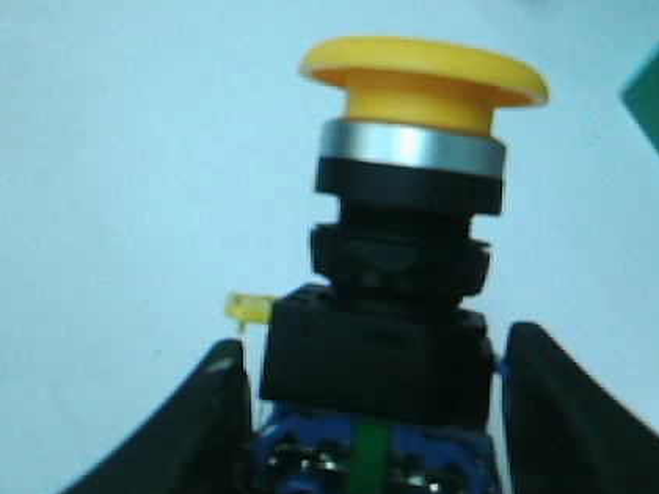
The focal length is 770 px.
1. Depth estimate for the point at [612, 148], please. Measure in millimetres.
about 311 millimetres
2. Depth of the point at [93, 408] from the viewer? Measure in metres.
about 0.299 metres
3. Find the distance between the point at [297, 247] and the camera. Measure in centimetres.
about 30.8 centimetres
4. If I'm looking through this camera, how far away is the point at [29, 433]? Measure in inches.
about 11.7 inches
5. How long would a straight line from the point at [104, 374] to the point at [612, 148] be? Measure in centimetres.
about 21.9 centimetres
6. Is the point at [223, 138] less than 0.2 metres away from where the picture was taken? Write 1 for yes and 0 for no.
0
